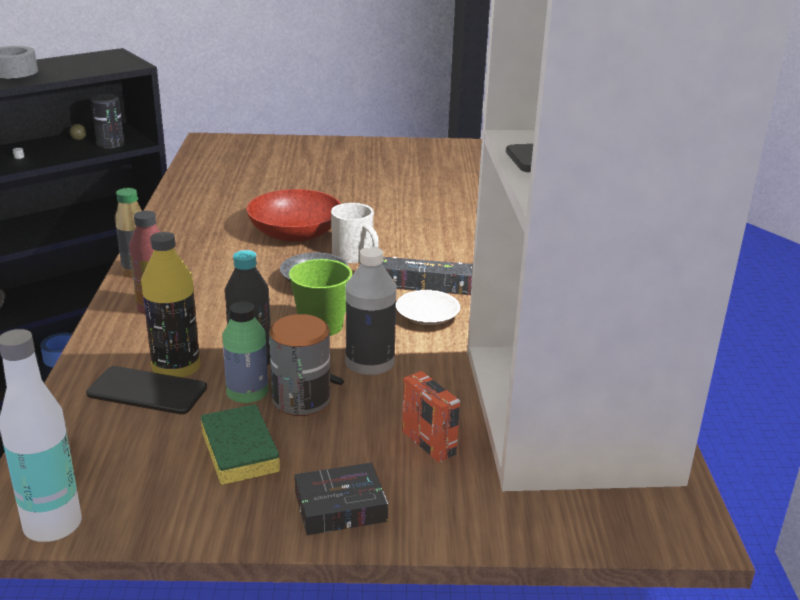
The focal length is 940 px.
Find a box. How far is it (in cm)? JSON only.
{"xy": [430, 416], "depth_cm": 109.3}
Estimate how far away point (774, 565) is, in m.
2.25
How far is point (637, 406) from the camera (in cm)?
102.1
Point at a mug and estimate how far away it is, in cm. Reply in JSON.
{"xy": [352, 231], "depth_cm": 152.9}
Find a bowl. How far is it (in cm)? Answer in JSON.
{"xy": [428, 307], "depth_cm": 142.4}
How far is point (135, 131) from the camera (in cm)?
245.0
